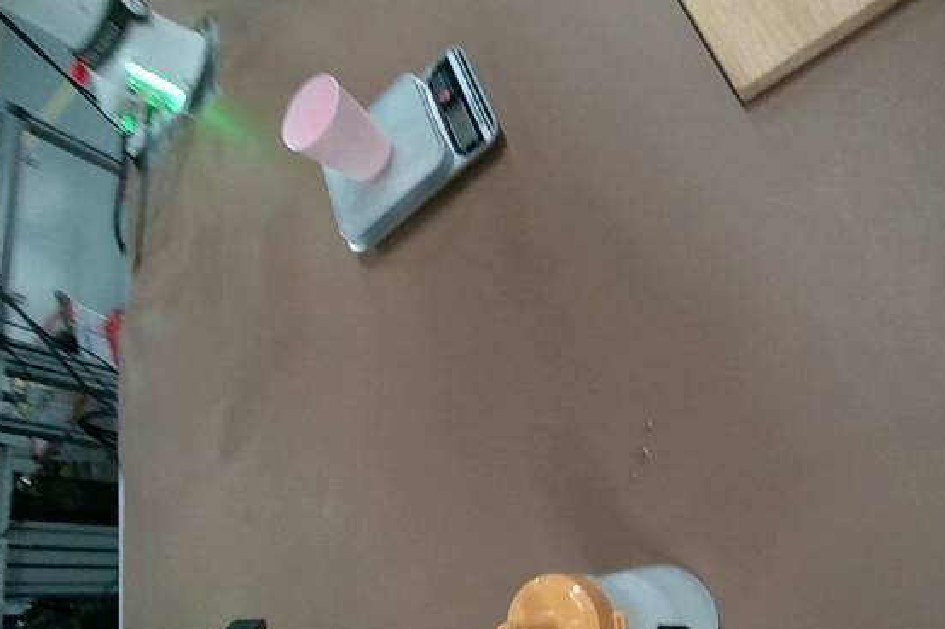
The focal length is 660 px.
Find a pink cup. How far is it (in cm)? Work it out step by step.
Location: (330, 130)
Edges: (312, 158), (362, 107)
Size in the image = sqrt((362 - 312)**2 + (158 - 107)**2) = 71 px
Actual size ~ 6.8 cm
Distance from the camera = focal length * actual size / size in the image = 660 * 6.8 / 71 = 63.2 cm
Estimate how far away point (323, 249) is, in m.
0.76
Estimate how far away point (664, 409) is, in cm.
48.4
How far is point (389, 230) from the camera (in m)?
0.69
